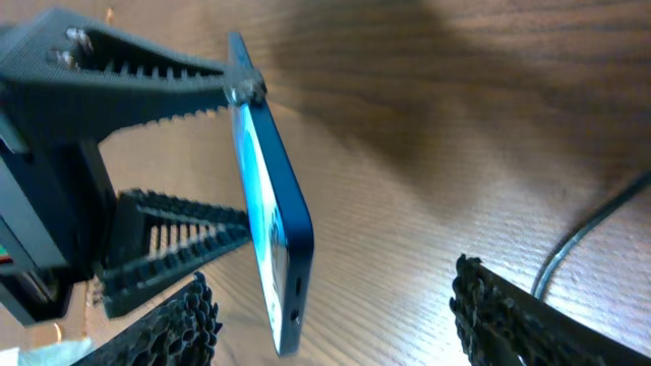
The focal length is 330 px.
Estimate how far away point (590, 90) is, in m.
0.14
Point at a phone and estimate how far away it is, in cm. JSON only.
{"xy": [279, 214], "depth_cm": 8.4}
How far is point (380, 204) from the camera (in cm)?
21.3
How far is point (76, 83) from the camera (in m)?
0.09
